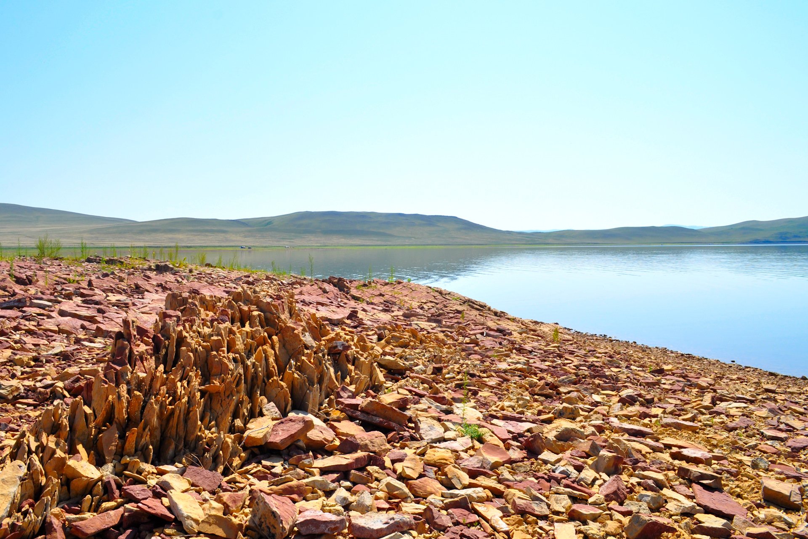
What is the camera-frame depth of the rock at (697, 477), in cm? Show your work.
Edge pixels: (677, 469), (722, 484)
Actual size across the line of sight ≈ 37.1 cm
Apparent size = √((722 - 677)² + (484 - 469)²) = 47 px
Focal length ≈ 520 px
Distance = focal length · actual size / apparent size = 520 · 37.1 / 47 = 410.5 cm
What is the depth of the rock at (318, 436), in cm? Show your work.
Edge pixels: (307, 448), (329, 427)
Actual size across the line of sight ≈ 23.2 cm
Apparent size = √((329 - 307)² + (448 - 427)²) = 30 px
Distance = focal length · actual size / apparent size = 520 · 23.2 / 30 = 402.1 cm
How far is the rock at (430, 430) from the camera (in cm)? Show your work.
Edge pixels: (417, 428), (443, 428)
Actual size across the line of sight ≈ 23.7 cm
Apparent size = 443 - 417 = 26 px
Distance = focal length · actual size / apparent size = 520 · 23.7 / 26 = 474.0 cm
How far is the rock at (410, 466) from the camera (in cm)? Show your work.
Edge pixels: (411, 454), (411, 479)
Actual size across the line of sight ≈ 18.7 cm
Apparent size = 479 - 454 = 25 px
Distance = focal length · actual size / apparent size = 520 · 18.7 / 25 = 389.0 cm
